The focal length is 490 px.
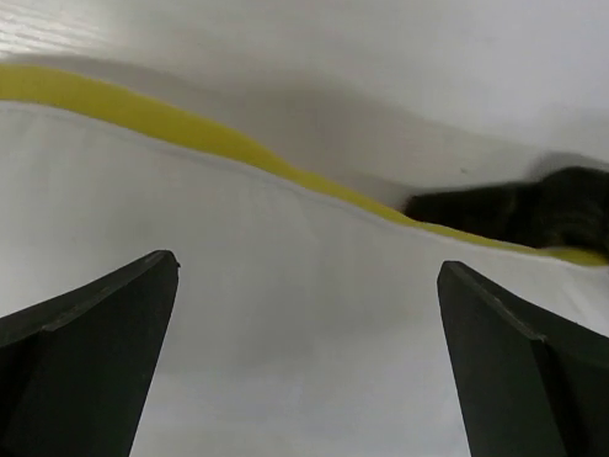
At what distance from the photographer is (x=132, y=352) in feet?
0.397

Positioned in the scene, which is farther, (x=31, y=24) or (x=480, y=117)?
(x=480, y=117)

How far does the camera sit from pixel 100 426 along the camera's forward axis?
0.106m

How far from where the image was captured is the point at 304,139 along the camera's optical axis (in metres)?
0.260

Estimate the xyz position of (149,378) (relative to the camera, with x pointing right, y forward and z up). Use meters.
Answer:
(-0.042, 0.134, -0.041)

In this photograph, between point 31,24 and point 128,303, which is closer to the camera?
point 128,303

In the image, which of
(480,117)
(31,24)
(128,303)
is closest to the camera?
(128,303)

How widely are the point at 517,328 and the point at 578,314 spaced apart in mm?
192

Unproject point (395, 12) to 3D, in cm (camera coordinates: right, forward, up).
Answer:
(4.8, 24.8, 11.3)

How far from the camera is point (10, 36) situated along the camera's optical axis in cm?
20.4

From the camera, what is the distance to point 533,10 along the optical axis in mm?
272

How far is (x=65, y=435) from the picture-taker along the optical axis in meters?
0.092

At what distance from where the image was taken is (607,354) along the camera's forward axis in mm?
72

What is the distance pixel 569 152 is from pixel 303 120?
7.59 inches

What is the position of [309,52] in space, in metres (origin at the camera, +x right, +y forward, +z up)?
(0.003, 0.243, 0.090)

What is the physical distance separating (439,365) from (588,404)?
0.522 ft

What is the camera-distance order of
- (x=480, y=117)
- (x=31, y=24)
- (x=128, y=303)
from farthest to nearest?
1. (x=480, y=117)
2. (x=31, y=24)
3. (x=128, y=303)

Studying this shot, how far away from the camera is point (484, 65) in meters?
0.276

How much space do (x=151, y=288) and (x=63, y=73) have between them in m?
0.126

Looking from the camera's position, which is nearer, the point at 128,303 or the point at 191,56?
the point at 128,303

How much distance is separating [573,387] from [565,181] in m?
0.282

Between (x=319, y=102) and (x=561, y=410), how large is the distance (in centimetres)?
20.9

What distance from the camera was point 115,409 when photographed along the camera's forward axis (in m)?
0.113
